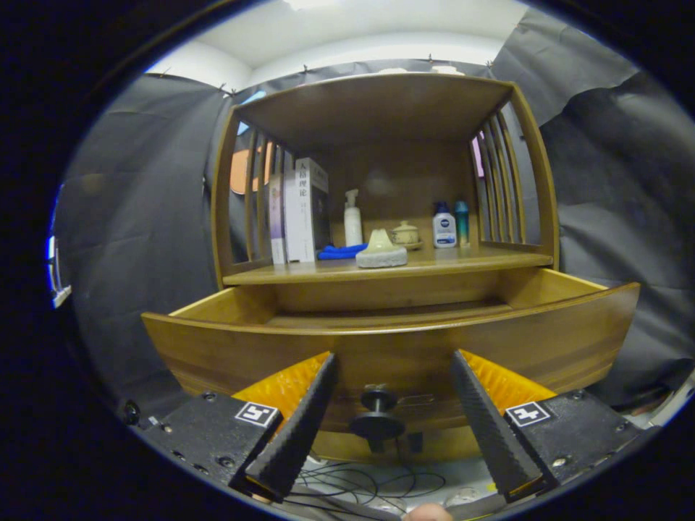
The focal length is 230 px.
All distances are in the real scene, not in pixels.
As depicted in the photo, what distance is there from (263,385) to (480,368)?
0.121m

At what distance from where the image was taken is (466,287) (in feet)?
1.381

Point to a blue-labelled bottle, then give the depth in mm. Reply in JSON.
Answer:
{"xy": [444, 228], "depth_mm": 566}

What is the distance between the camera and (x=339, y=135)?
54.3cm

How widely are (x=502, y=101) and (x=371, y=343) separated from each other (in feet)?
1.825

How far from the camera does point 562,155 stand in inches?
21.66

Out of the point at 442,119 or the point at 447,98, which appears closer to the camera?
the point at 447,98

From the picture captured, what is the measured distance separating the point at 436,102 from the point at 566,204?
75.7cm

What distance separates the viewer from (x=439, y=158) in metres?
0.576

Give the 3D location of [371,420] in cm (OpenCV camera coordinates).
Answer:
(0.7, 10.1, 9.9)

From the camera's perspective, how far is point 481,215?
540 millimetres

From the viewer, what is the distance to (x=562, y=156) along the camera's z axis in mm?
556

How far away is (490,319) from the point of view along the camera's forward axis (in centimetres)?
12.4

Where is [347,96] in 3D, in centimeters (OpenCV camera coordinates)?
(-2.6, -37.2, 35.1)

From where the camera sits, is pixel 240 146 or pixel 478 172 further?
pixel 240 146

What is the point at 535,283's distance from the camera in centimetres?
26.9

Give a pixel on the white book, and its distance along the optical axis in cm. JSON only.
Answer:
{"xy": [305, 210], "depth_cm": 50.2}

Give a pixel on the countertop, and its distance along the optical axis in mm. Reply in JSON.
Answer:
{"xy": [435, 263], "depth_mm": 302}

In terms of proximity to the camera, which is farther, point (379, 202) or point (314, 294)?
point (379, 202)

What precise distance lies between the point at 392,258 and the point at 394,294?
0.168 m

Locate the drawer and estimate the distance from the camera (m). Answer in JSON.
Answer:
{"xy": [392, 340], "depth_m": 0.137}
